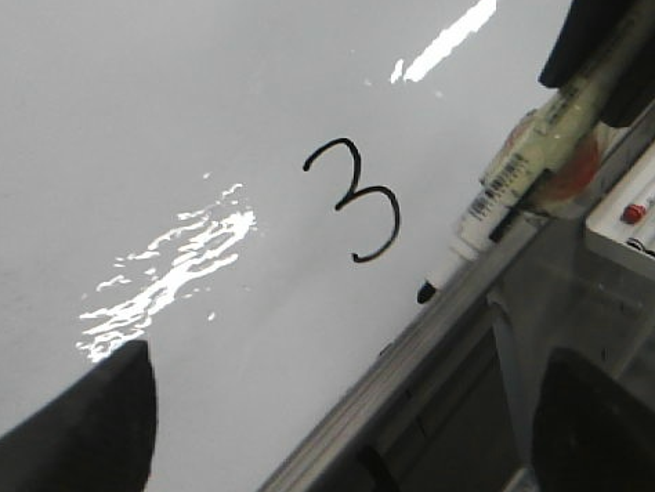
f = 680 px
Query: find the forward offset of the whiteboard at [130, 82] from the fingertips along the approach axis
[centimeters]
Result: 21.8
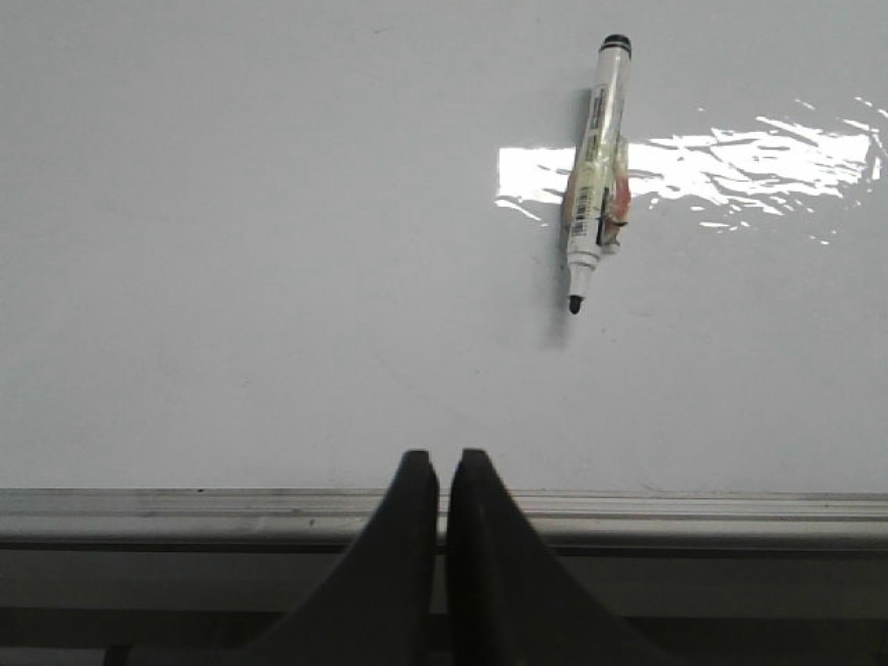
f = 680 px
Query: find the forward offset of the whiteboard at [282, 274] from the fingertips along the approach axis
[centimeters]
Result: 20.4
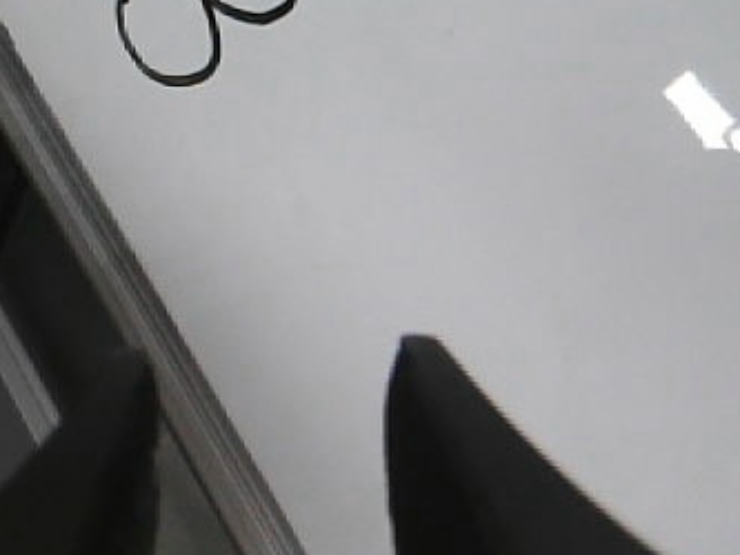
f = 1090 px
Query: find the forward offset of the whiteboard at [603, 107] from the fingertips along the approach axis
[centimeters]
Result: 17.5
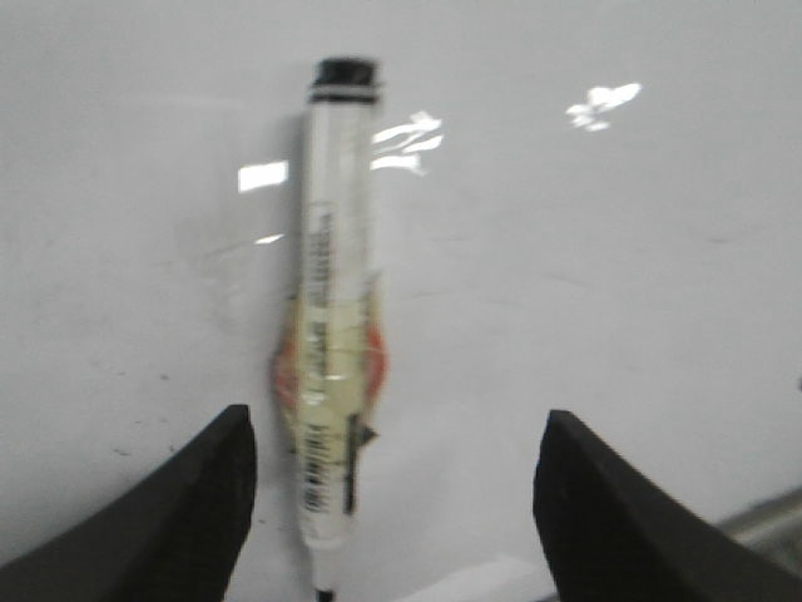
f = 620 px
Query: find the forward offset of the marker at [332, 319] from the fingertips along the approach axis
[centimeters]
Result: 4.1
